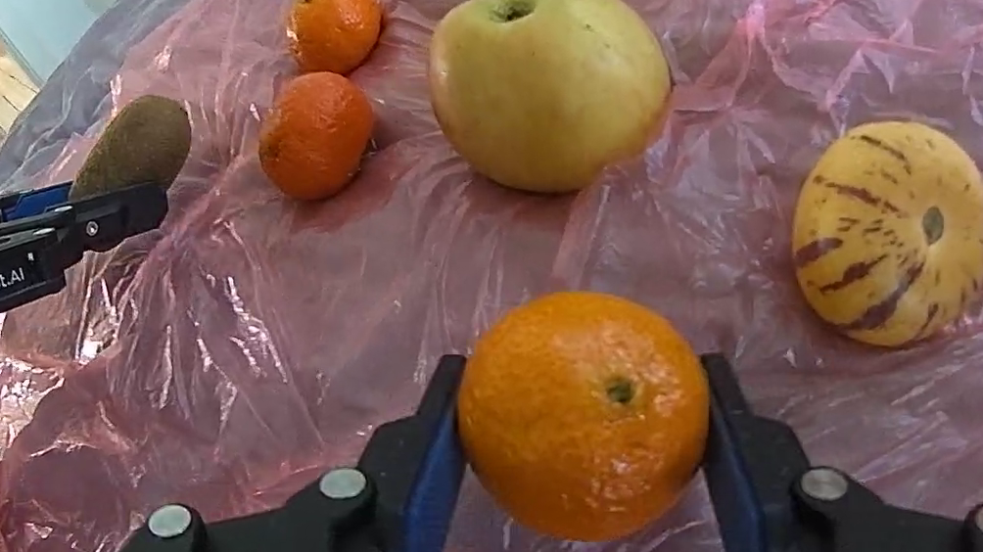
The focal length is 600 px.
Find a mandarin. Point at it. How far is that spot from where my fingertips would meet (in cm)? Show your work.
Where the fingertips would meet: pixel (585, 379), depth ~ 12.9 cm
Mandarin: pixel (585, 415), depth ~ 9.2 cm
Ahead = object depth - fingertip depth = 9.2 - 12.9 = -3.7 cm
Right of the fingertips ~ 0.0 cm
Down from the fingertips ~ -0.4 cm
Distance = sqrt(ahead**2 + right**2 + down**2) = sqrt((-3.7)**2 + 0.0**2 + (-0.4)**2) = 3.7 cm
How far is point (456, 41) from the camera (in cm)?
16.8
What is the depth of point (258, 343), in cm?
16.9
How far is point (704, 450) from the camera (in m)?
0.100
